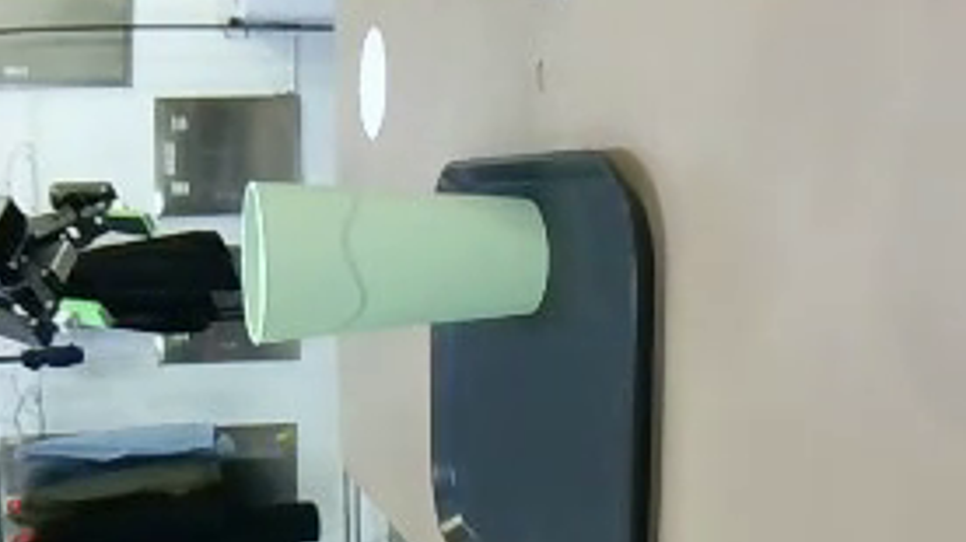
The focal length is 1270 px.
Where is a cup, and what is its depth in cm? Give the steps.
Pixel: (393, 257)
Opposite edges: (239, 262), (547, 262)
Size in the image = 547 - 239 = 308 px
Physical size ≈ 16.5 cm
Depth = focal length * physical size / size in the image = 1270 * 16.5 / 308 = 68.0 cm
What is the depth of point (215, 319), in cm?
417.2
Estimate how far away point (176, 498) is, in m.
4.384
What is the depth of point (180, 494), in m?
4.384
